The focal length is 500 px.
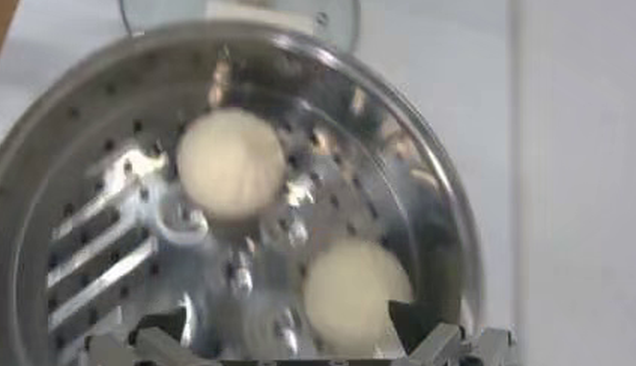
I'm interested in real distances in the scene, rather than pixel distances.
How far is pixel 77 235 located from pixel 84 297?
0.138 ft

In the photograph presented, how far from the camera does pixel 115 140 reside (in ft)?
1.140

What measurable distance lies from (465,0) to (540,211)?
0.299m

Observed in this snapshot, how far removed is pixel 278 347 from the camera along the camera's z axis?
0.330 metres

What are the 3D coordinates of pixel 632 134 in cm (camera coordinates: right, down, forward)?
(27.6, -4.2, 46.7)

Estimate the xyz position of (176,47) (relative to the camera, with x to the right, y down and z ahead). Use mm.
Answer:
(-92, -87, 316)

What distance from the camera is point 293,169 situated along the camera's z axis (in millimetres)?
375

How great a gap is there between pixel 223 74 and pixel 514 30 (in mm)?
472

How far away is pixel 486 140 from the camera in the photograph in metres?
0.613

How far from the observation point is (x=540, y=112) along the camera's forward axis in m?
0.600

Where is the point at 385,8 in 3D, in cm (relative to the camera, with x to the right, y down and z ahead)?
(8.3, -21.9, 64.1)

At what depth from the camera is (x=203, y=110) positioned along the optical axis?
0.372m

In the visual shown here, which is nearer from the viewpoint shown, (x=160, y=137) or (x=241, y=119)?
(x=241, y=119)

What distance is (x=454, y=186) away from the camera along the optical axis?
0.324 m

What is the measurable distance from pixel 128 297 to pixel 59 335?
0.157 feet

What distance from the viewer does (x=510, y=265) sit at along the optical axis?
56.1 centimetres

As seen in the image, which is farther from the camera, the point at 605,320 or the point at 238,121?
the point at 605,320

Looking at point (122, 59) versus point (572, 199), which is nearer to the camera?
point (122, 59)

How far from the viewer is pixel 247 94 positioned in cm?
37.8

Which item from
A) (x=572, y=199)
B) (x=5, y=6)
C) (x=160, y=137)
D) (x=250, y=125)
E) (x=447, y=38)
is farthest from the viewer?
(x=5, y=6)

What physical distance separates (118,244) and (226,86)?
141 millimetres

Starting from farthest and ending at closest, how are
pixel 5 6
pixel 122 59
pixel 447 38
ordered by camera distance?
pixel 5 6 → pixel 447 38 → pixel 122 59

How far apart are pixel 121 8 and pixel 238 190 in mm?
358
